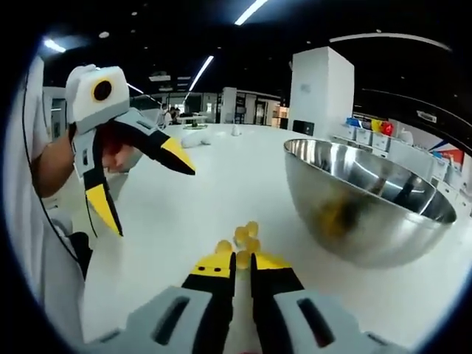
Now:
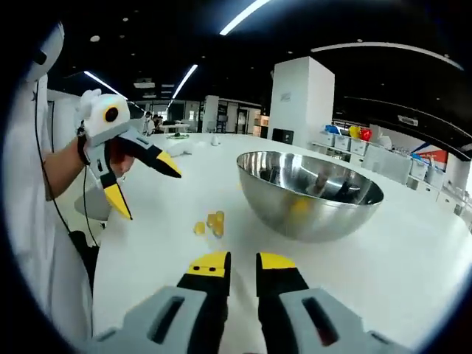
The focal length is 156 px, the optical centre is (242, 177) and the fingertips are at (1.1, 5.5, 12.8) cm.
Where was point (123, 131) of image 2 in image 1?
[120, 113]
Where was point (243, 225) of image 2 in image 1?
[281, 241]
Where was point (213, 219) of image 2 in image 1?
[242, 233]
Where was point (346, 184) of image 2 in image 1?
[408, 187]
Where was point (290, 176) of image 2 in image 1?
[343, 173]
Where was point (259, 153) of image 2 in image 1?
[309, 140]
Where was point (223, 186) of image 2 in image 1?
[246, 186]
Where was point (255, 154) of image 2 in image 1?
[305, 142]
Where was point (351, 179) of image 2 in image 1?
[416, 181]
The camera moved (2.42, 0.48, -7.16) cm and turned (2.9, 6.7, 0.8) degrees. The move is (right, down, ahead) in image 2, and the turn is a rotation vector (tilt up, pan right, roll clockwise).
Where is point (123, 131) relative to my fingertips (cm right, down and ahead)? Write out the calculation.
In image 1: (120, 113)
Lens distortion: too large to triangulate
Depth by eye: about 18.0 cm
Right of the camera: about -18.3 cm
Down from the camera: about -7.0 cm
From the fingertips = (right, down, depth) - fingertips = (-18.3, -7.0, 18.0) - (1.1, 5.5, 12.8) = (-19.4, -12.5, 5.2) cm
Would closing now pinch that exact spot? no
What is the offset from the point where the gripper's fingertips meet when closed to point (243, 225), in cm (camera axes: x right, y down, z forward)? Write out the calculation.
In image 1: (281, 241)
Lens distortion: too large to triangulate
Depth by eye: about 21.2 cm
Right of the camera: about 0.0 cm
Down from the camera: about 6.7 cm
From the fingertips = (right, down, depth) - fingertips = (0.0, 6.7, 21.2) - (1.1, 5.5, 12.8) = (-1.1, 1.2, 8.4) cm
Would closing now pinch that exact spot? no
